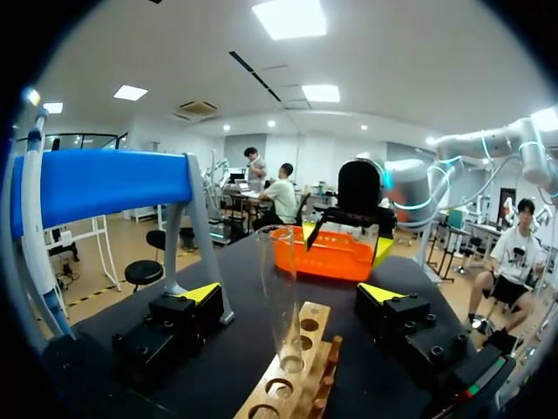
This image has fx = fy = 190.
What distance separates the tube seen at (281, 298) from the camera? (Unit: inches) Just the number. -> 3.6
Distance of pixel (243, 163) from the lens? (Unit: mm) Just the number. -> 5828
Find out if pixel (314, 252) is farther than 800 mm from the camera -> No
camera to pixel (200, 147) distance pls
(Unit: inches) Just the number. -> 200.0
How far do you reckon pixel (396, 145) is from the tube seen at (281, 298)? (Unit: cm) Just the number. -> 577.0
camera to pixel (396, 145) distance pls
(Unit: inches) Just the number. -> 174.0
